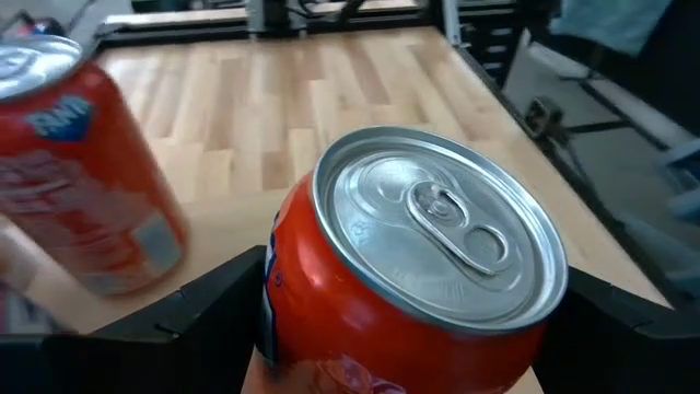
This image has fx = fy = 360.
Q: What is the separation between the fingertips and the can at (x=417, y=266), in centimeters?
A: 4 centimeters
